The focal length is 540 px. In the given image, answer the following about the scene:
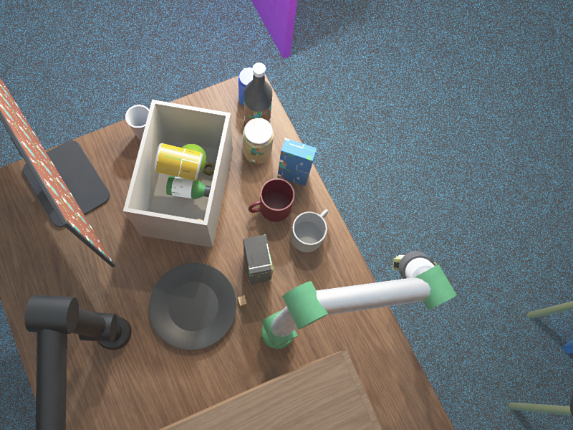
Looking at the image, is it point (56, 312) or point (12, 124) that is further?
point (12, 124)

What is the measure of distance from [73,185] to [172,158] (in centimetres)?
35.7

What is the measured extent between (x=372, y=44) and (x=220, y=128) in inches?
56.69

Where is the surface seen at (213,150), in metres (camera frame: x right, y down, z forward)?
(-0.211, -0.186, 1.573)

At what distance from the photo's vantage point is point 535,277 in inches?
91.40

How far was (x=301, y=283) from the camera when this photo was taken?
1477 mm

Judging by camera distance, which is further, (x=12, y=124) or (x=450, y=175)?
(x=450, y=175)

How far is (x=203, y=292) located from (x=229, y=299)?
75 millimetres

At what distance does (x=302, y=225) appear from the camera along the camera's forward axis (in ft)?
4.996

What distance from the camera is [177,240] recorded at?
1474 millimetres

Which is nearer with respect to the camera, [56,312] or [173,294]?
[56,312]

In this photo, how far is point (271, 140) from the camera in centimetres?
146.8

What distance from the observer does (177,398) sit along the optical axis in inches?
53.89

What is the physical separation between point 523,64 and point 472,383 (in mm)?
1544

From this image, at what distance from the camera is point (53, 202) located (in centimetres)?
101.1

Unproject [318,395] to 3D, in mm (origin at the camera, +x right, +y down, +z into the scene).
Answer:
(55, 312, 937)

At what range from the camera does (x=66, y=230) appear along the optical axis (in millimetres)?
1477
